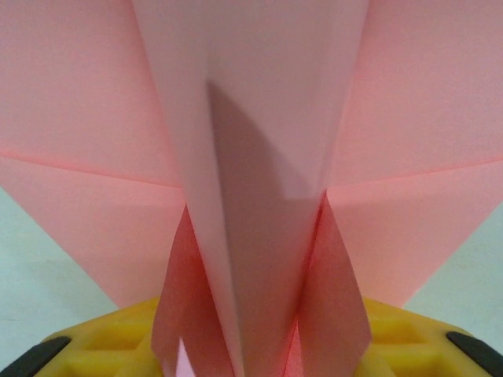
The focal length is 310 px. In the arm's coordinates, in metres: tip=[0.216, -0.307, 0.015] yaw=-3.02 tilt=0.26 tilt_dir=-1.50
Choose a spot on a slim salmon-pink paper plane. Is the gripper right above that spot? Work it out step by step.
Slim salmon-pink paper plane: pixel (200, 181)
Going straight down, the gripper lands at: (257, 303)
Offset right in the picture ≈ -0.013 m
Offset up in the picture ≈ 0.039 m
Picture right, in the arm's axes = (cos(yaw), sin(yaw)) = (cos(-3.02), sin(-3.02)) = (-0.993, -0.121)
Picture up, in the arm's axes = (-sin(yaw), cos(yaw)) = (0.121, -0.993)
Move = offset right × picture right + offset up × picture up = -0.013 × (-0.993, -0.121) + 0.039 × (0.121, -0.993) = (0.018, -0.037) m
New position = tip + move = (0.216, -0.307) + (0.018, -0.037) = (0.234, -0.344) m
Length of the move = √(0.018² + (-0.037)²) = 0.041 m
Lined up (within 0.02 m)? 0.041 ≥ 0.02, so no
